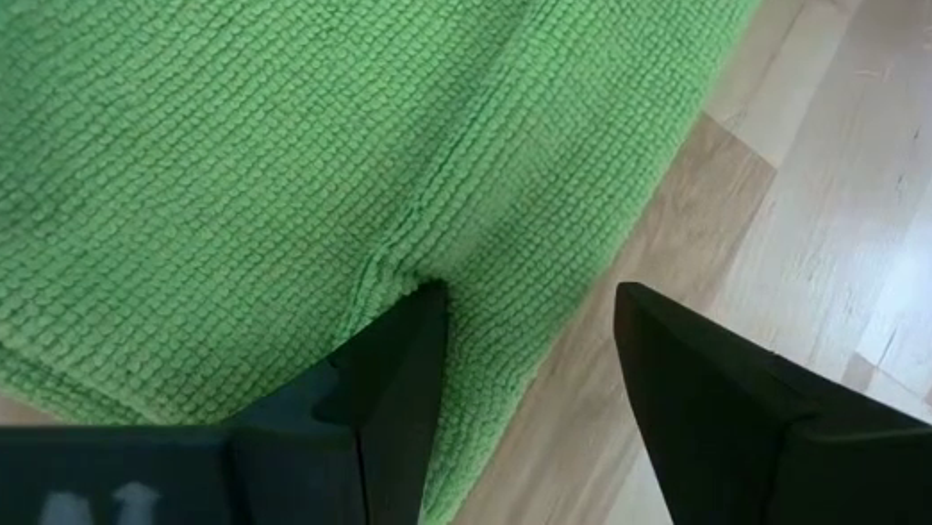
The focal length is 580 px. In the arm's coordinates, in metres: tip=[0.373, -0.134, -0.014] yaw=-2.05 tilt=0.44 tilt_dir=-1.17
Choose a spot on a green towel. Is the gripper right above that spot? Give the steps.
Green towel: pixel (281, 97)
Spot straight below the gripper: (524, 309)
Gap right in the picture ≈ -0.044 m
Gap up in the picture ≈ 0.039 m
Picture right, in the arm's axes = (cos(yaw), sin(yaw)) = (cos(-2.05), sin(-2.05)) = (-0.461, -0.887)
Picture up, in the arm's axes = (-sin(yaw), cos(yaw)) = (0.887, -0.461)
Move = gap right × picture right + gap up × picture up = -0.044 × (-0.461, -0.887) + 0.039 × (0.887, -0.461) = (0.055, 0.021) m
Goal = tip + move = (0.373, -0.134) + (0.055, 0.021) = (0.428, -0.113) m
Distance to move = √(0.055² + 0.021²) = 0.059 m
Lined up (within 0.02 m)? 0.059 ≥ 0.02, so no
